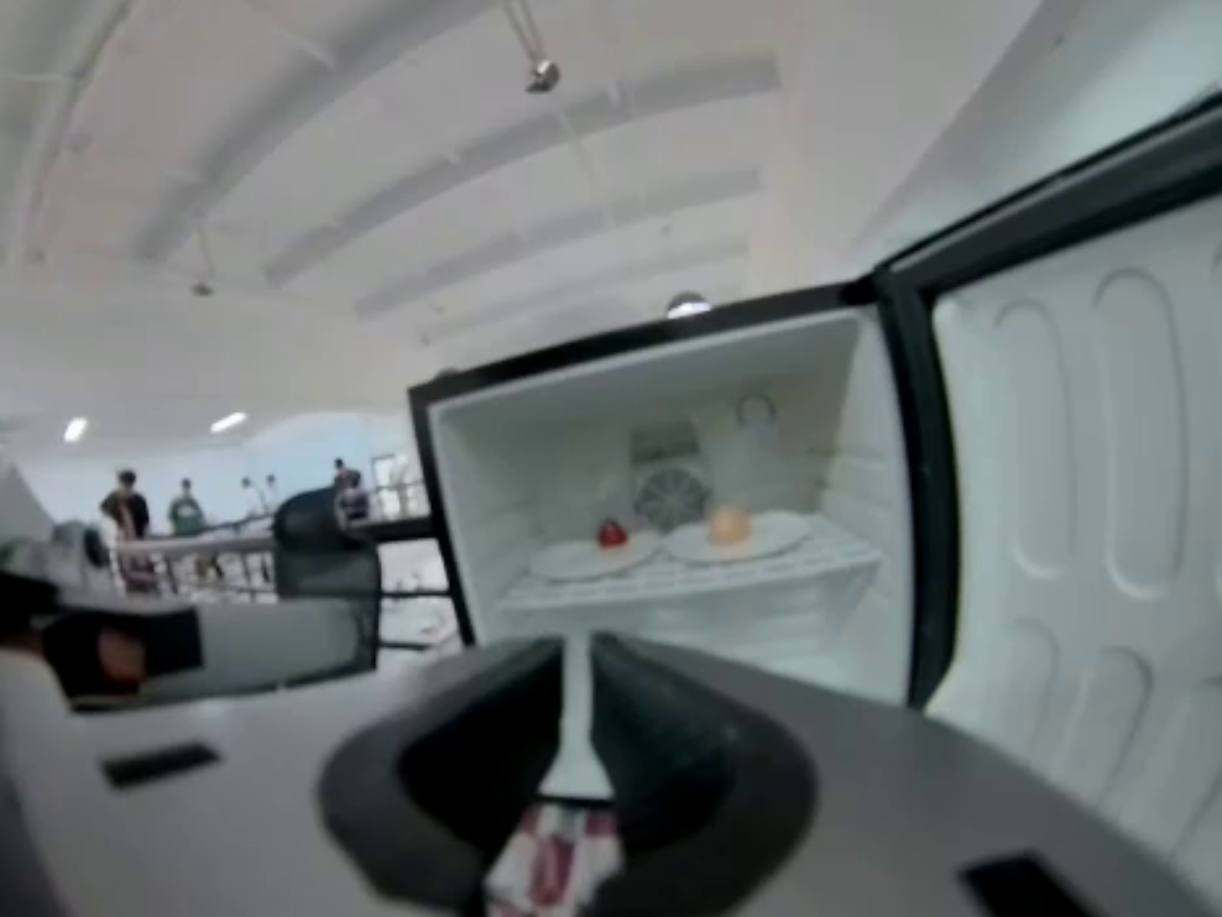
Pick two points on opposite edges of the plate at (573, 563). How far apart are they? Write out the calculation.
Physical span ≈ 13.8 cm
Edges: (531, 567), (655, 549)
Span in the image = √((655 - 531)² + (567 - 549)²) = 125 px
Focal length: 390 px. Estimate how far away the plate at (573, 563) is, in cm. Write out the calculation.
Depth = focal length · physical span / span in the image = 390 · 13.8 / 125 = 43.1 cm
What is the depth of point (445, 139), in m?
2.60
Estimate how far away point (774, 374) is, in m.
0.41
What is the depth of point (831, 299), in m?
0.25
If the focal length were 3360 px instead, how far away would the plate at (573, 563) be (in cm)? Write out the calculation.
Depth = focal length · physical span / span in the image = 3360 · 13.8 / 125 = 370.9 cm
